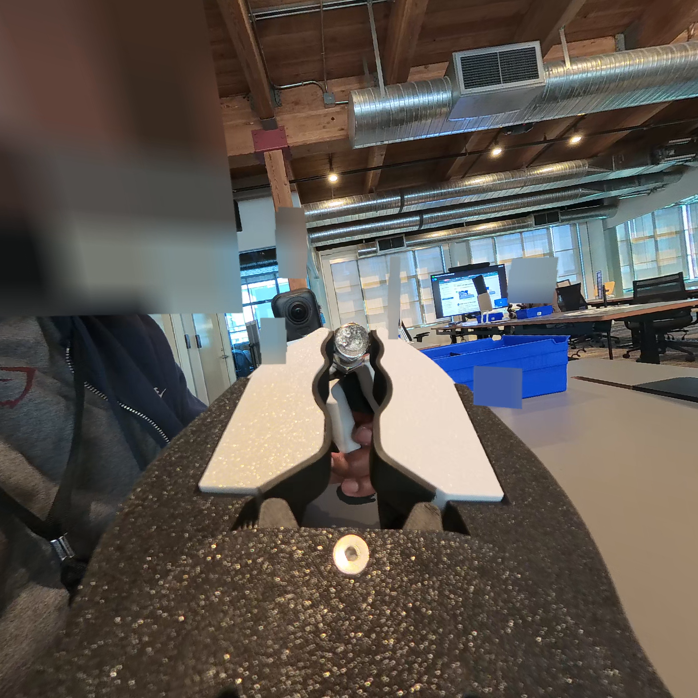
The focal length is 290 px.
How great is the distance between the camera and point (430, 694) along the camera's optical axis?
0.037 meters

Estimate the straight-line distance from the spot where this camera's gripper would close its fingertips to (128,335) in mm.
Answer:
317

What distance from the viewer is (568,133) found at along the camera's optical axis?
13.618 ft

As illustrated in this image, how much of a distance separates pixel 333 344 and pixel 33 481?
0.233 m

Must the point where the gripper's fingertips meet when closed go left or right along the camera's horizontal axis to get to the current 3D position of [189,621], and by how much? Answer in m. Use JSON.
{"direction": "left", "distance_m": 0.024}

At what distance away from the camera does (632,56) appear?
2.452 metres

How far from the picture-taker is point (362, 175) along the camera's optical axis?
4685 mm

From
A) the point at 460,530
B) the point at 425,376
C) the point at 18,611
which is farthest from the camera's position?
the point at 18,611

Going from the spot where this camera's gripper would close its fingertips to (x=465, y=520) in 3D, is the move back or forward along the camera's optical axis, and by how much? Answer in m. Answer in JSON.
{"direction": "back", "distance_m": 0.085}

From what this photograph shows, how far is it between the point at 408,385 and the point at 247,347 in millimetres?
4975

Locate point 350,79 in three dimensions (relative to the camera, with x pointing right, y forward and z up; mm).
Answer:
(20, 2978, 2738)

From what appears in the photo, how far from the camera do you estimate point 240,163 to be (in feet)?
10.361

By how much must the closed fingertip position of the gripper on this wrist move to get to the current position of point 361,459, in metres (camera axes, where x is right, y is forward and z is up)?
(0.009, 0.084, -0.094)

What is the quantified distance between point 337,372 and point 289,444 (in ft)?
0.530

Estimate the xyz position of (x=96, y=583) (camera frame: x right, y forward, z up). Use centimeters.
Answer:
(-4.2, 4.9, -3.9)

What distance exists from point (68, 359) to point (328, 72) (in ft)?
12.436

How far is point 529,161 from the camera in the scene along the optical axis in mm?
4916

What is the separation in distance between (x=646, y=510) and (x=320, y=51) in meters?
3.745

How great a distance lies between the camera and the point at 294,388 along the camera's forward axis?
0.091 m

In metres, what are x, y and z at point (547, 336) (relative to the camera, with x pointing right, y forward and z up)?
(0.397, 0.587, 0.024)

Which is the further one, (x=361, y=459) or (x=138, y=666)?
(x=361, y=459)

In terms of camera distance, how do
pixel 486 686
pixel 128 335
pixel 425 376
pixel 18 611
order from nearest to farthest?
pixel 486 686 < pixel 425 376 < pixel 18 611 < pixel 128 335

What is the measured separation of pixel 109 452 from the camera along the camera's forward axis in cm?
25.1

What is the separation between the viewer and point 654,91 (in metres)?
2.654

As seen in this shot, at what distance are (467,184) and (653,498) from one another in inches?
216.84

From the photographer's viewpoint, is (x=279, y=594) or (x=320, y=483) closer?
(x=279, y=594)
